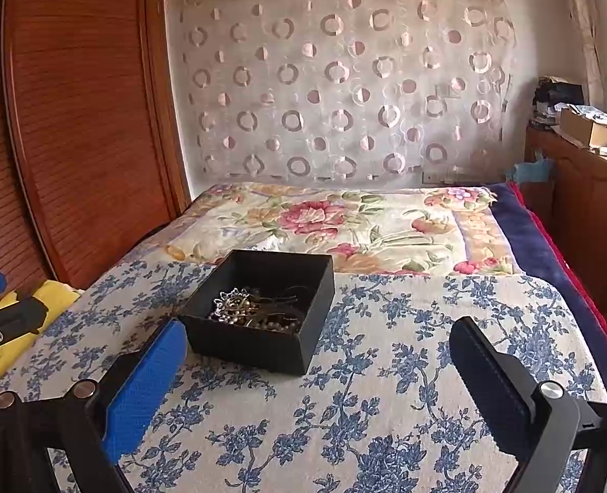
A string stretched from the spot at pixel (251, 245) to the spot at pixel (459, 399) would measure 92 cm.
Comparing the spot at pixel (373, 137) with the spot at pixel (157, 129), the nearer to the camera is the spot at pixel (157, 129).
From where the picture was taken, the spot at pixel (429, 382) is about 26 cm away.
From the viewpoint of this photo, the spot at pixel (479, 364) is 8 cm away.
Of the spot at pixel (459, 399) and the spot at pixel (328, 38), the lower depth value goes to the spot at pixel (459, 399).
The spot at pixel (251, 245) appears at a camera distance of 109 cm.
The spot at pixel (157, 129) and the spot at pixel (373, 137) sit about 134 cm from each other.
